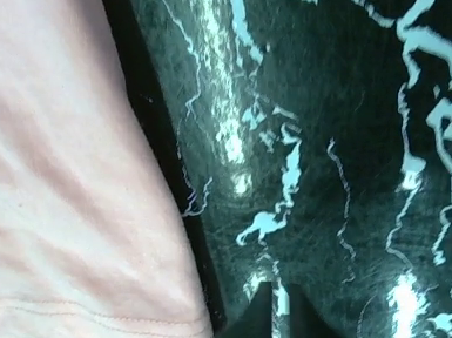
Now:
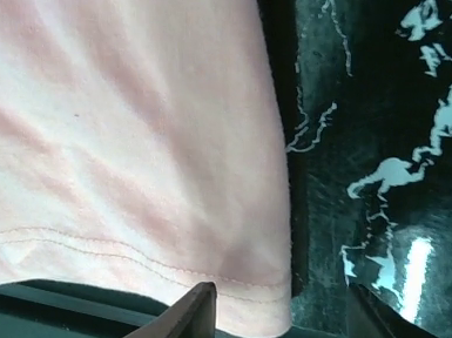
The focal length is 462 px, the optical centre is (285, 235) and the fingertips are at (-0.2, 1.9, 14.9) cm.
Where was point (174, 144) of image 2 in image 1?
[97, 220]
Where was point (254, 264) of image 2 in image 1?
[173, 306]
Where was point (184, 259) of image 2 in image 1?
[119, 309]
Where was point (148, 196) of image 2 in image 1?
[85, 261]
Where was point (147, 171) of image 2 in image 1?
[80, 242]
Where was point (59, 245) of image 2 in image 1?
[20, 310]
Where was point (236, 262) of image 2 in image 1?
[159, 306]
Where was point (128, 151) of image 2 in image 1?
[63, 229]
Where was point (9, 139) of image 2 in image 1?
out of view
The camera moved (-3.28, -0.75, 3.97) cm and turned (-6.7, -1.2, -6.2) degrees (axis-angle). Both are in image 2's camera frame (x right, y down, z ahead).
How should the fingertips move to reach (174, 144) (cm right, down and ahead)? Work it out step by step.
Match in image 1: (97, 220)
Lens distortion: small
Corrected for the turn = (97, 220) rotated by (6.7, 1.2, 6.2) degrees = (111, 146)
Disparity in x = 111 - 174 = -63 px
Pixels from centre = 111 - 285 = -174 px
Depth = (focal length * move right - pixels from centre * move ahead) / disparity = (462 * (-3.28) - (-174) * 3.97) / (-63) = (-1515.36 - (-690.78)) / (-63) = -824.58 / (-63) = 13.1 cm
Right of the camera = (x - centre x) * depth / focal length = (174 - 285) * 13.1 / 462 = -3.1 cm
Down from the camera = (y - centre y) * depth / focal length = (144 - 235) * 13.1 / 462 = -2.6 cm
Offset = (right, down, depth) - fingertips = (-3.1, -2.6, 13.1) - (-0.2, 1.9, 14.9) = (-2.9, -4.5, -1.8) cm
If I closed now, would that point be between the fingertips? no
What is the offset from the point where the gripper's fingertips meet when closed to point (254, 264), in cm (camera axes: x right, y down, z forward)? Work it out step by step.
Match in image 1: (173, 306)
Lens distortion: small
Corrected for the turn = (173, 306) rotated by (6.7, 1.2, 6.2) degrees = (180, 240)
Disparity in x = 180 - 254 = -74 px
Pixels from centre = 180 - 285 = -105 px
Depth = (focal length * move right - pixels from centre * move ahead) / disparity = (462 * (-3.28) - (-105) * 3.97) / (-74) = (-1515.36 - (-416.85)) / (-74) = -1098.51 / (-74) = 14.8 cm
Right of the camera = (x - centre x) * depth / focal length = (254 - 285) * 14.8 / 462 = -1.0 cm
Down from the camera = (y - centre y) * depth / focal length = (264 - 235) * 14.8 / 462 = 0.9 cm
Offset = (right, down, depth) - fingertips = (-1.0, 0.9, 14.8) - (-0.2, 1.9, 14.9) = (-0.8, -1.0, -0.1) cm
If I closed now, would that point be between the fingertips? maybe
